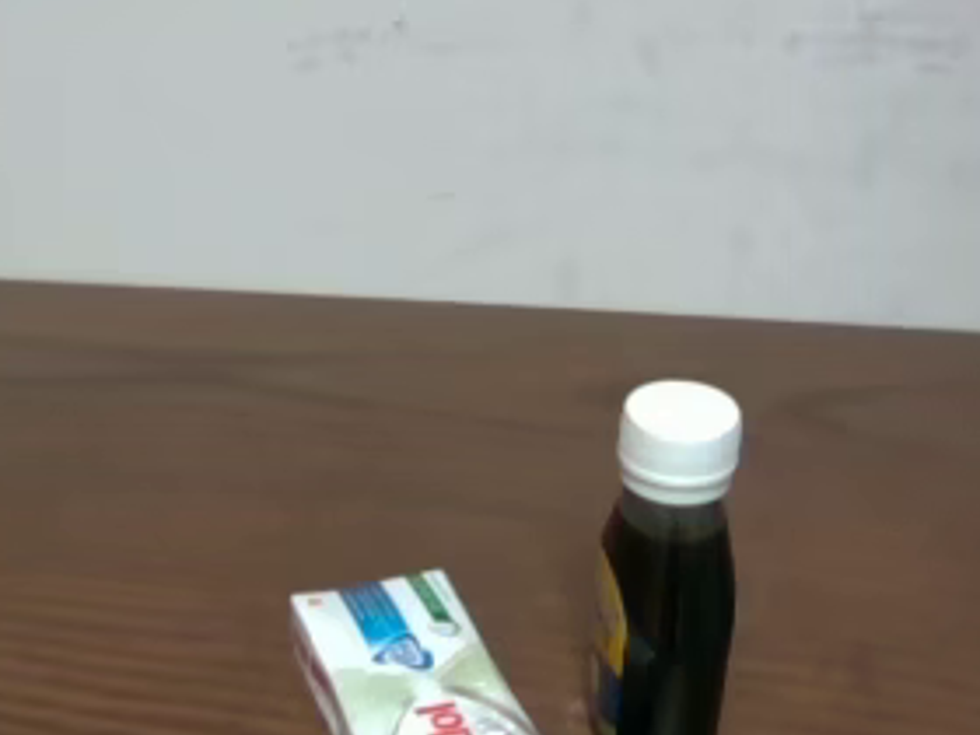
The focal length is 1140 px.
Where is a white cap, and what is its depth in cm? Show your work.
Position in the image: (684, 418)
Opposite edges: (680, 383), (680, 505)
Apparent span = 505 - 383 = 122 px
True span ≈ 3.1 cm
Depth = focal length * true span / apparent span = 1140 * 3.1 / 122 = 29.0 cm
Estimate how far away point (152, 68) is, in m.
0.555
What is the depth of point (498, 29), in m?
0.522
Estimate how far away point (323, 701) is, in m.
0.327
